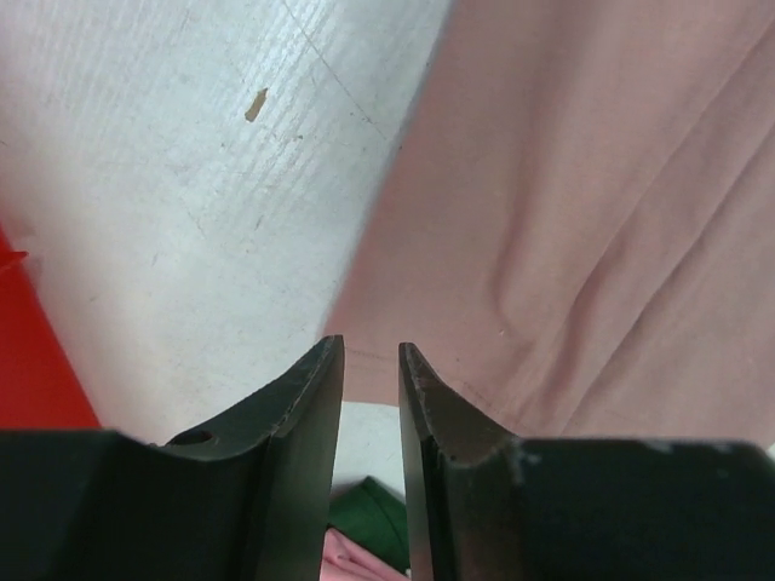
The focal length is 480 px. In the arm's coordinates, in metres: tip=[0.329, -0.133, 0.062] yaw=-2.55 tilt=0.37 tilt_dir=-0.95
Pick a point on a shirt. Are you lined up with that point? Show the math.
Shirt: at (581, 218)
Going straight down, the gripper lands at: (375, 277)
Offset right in the picture: about 0.078 m
Offset up in the picture: about 0.026 m
Picture right, in the arm's axes = (cos(yaw), sin(yaw)) = (cos(-2.55), sin(-2.55)) = (-0.830, -0.558)
Picture up, in the arm's axes = (-sin(yaw), cos(yaw)) = (0.558, -0.830)
Move = offset right * picture right + offset up * picture up = 0.078 * (-0.830, -0.558) + 0.026 * (0.558, -0.830) = (-0.050, -0.065) m
Goal = tip + move = (0.329, -0.133) + (-0.050, -0.065) = (0.279, -0.198) m
Distance to move = sqrt((-0.050)^2 + (-0.065)^2) = 0.082 m
Lined up (within 0.02 m)? 0.082 >= 0.02, so no
